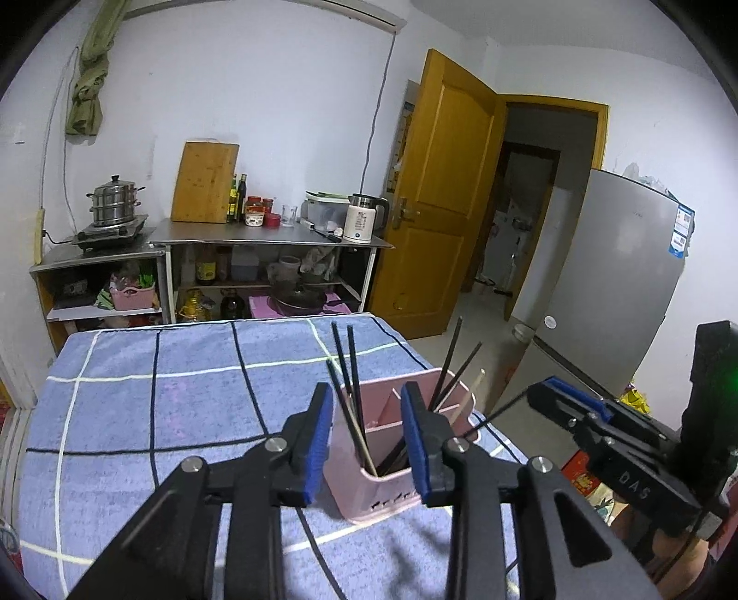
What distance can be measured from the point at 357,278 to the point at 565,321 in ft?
3.741

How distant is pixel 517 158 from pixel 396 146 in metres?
2.075

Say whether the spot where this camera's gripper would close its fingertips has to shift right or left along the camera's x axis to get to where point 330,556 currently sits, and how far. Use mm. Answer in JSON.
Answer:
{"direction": "left", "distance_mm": 36}

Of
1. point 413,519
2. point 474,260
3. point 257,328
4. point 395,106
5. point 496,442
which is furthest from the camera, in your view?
point 474,260

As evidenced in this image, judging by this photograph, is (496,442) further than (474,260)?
No

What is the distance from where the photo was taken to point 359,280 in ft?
5.344

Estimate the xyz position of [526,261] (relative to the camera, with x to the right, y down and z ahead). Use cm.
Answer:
(173.3, -60.4, 264.9)

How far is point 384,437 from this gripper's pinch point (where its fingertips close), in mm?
157

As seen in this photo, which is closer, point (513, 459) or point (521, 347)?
point (513, 459)

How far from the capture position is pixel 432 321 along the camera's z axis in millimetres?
2125

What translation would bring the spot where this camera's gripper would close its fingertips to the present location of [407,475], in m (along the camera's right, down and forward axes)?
(0.039, 0.110, 0.100)

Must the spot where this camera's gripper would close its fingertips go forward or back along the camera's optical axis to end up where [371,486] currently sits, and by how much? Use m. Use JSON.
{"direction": "forward", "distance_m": 0.090}

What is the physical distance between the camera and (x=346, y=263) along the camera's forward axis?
5.861 ft

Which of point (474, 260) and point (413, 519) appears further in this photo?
point (474, 260)

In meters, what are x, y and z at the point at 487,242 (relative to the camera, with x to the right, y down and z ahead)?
(1.562, -0.957, 3.311)

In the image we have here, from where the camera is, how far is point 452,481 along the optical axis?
70mm

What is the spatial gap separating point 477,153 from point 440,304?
3.701 feet

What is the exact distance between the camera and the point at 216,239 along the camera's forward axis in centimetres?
103.1

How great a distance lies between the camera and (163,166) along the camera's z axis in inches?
41.14

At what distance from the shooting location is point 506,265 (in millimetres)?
3668

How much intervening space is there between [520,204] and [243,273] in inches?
132.87

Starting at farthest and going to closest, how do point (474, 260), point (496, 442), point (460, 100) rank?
1. point (474, 260)
2. point (460, 100)
3. point (496, 442)

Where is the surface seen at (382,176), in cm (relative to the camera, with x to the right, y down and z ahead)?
(11.6, -93.4, 171.4)

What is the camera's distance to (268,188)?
140.9 centimetres

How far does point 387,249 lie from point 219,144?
43.82 inches

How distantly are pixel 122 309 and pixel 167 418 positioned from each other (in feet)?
3.142

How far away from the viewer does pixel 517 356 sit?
220.2 cm
